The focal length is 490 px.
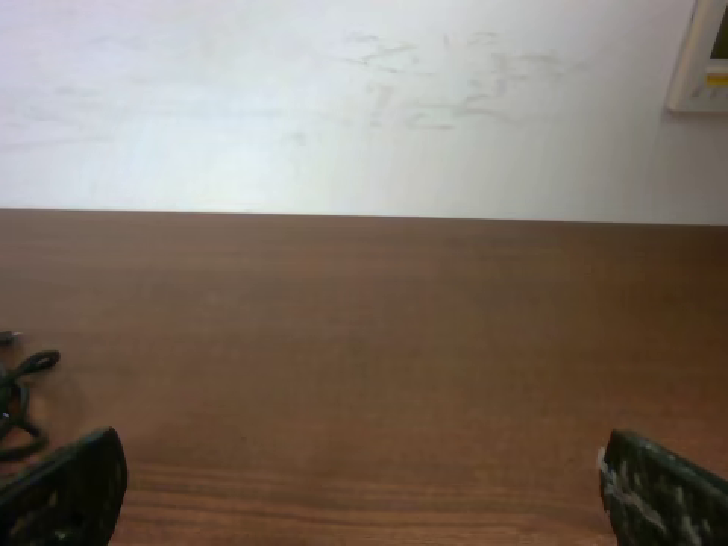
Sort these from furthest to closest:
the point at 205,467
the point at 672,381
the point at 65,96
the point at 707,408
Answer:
1. the point at 65,96
2. the point at 672,381
3. the point at 707,408
4. the point at 205,467

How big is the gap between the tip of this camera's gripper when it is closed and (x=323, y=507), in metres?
0.20

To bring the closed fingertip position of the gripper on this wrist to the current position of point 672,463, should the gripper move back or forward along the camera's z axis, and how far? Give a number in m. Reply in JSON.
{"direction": "back", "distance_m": 0.020}

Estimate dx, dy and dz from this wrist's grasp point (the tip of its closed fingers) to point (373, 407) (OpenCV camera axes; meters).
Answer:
(0.007, 0.058, 0.244)

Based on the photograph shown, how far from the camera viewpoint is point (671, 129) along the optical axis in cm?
56.4

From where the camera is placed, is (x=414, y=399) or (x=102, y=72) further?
(x=102, y=72)

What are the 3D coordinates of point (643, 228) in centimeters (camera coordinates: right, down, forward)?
(34.9, -5.6, 61.0)

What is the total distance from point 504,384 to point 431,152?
319mm

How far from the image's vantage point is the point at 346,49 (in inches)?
20.86

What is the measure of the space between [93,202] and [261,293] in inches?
12.48

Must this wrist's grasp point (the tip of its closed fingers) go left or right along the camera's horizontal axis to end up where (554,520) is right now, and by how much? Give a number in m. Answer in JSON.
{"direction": "right", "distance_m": 0.104}

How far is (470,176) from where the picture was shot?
0.60 meters

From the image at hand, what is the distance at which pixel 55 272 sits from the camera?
1.619 feet

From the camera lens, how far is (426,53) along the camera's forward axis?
1.741ft

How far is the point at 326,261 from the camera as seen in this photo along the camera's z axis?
20.50 inches

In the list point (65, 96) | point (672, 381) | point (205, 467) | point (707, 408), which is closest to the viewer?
point (205, 467)

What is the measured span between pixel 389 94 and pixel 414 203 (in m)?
0.14

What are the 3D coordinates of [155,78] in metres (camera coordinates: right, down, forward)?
(-0.234, -0.218, 0.549)

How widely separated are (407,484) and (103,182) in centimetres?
53.4

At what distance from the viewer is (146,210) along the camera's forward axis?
2.070 feet

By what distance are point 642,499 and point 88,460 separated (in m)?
0.09

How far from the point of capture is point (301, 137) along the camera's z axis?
1.902 ft

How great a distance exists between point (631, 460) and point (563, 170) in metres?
0.57

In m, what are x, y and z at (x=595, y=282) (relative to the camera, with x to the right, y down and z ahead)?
(0.232, 0.010, 0.492)

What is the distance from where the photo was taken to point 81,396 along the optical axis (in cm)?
34.4

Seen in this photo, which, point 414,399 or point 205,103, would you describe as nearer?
point 414,399

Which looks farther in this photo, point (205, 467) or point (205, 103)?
point (205, 103)
